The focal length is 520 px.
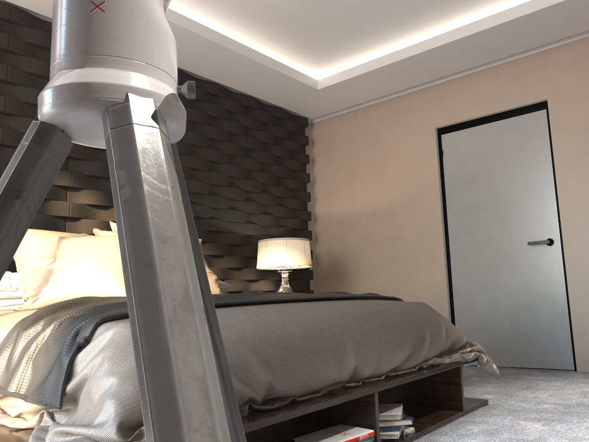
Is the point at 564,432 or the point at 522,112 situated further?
the point at 522,112

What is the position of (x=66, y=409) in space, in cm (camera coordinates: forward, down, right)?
(160, 55, -66)

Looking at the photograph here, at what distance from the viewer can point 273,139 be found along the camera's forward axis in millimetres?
5044

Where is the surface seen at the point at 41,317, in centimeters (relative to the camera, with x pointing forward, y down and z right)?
(187, 33, -85)

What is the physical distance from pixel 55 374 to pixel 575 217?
3526mm

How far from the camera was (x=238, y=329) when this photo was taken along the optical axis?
167 cm

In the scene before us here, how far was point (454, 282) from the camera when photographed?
4.37 meters

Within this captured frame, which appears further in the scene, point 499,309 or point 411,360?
point 499,309

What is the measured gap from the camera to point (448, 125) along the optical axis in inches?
178

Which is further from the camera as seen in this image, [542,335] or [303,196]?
[303,196]

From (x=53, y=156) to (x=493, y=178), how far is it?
4242 mm

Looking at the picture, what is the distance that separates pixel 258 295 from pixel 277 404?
888 millimetres

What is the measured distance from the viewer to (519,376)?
3535mm

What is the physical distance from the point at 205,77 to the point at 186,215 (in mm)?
4262

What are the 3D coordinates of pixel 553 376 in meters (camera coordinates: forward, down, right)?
(3.42, 1.08, 1.79)

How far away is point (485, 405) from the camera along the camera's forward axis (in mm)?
2691

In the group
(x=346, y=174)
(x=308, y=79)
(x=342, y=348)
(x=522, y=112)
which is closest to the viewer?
(x=342, y=348)

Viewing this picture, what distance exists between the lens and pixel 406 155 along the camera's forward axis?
15.6 ft

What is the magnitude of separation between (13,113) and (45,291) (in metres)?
1.44

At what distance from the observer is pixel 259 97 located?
16.2ft

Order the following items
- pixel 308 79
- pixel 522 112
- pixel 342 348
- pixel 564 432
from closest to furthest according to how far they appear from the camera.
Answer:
pixel 342 348
pixel 564 432
pixel 522 112
pixel 308 79

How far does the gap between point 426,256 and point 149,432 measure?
444 cm

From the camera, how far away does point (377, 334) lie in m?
2.12
